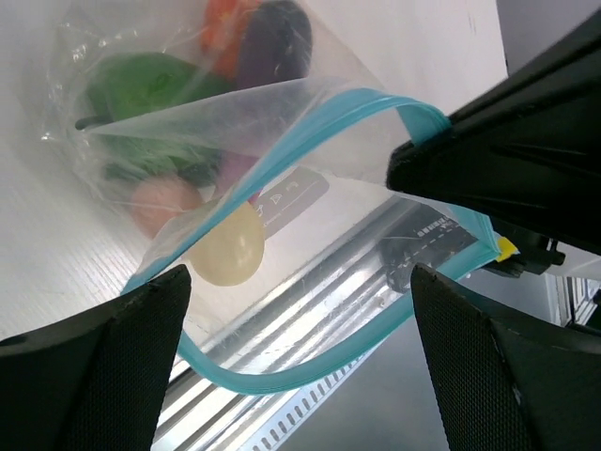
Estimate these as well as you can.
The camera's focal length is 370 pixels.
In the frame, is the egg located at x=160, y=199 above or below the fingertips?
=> The egg located at x=160, y=199 appears above the fingertips in the frame.
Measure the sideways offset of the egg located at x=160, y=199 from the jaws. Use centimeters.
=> Roughly 11.1cm left.
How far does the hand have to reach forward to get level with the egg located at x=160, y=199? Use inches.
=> The egg located at x=160, y=199: 4.7in.
